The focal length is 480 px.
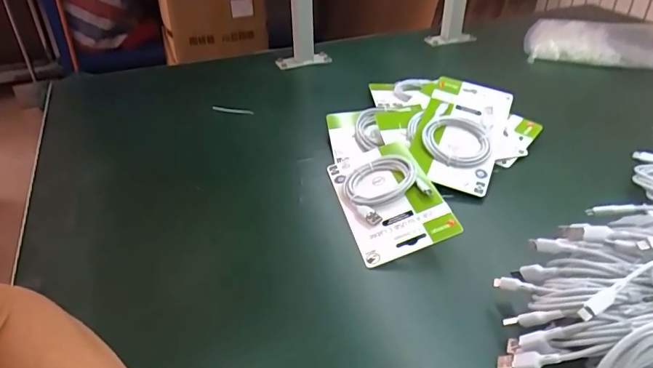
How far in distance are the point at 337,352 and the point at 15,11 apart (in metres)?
2.579

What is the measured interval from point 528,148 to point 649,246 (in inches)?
10.24

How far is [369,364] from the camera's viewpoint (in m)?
0.590

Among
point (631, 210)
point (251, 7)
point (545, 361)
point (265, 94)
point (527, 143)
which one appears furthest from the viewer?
point (251, 7)

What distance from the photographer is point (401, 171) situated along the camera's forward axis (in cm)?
53.5

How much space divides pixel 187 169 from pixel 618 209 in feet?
2.535

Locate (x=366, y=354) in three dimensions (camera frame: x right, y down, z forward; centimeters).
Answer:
(4.8, 20.8, 59.0)

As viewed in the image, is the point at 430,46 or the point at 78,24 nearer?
the point at 430,46

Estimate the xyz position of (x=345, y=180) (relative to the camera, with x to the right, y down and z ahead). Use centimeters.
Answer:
(2.3, -0.5, 57.1)

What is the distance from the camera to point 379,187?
21.53 inches

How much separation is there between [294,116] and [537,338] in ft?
1.686

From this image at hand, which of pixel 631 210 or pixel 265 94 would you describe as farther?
pixel 265 94

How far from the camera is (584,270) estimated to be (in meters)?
0.374

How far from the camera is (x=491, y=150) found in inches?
22.24

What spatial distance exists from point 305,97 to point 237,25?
1258mm

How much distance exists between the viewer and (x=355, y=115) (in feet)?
2.175

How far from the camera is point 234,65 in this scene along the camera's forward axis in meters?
0.820

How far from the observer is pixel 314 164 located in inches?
23.98

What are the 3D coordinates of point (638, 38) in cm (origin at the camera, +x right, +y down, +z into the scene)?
(51.7, -24.1, 80.2)

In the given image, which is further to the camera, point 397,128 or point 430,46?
point 430,46

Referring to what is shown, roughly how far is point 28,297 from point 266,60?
2.114 feet

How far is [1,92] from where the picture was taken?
89.79 inches

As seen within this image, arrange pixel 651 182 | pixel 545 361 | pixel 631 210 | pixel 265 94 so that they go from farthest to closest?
pixel 265 94, pixel 651 182, pixel 631 210, pixel 545 361
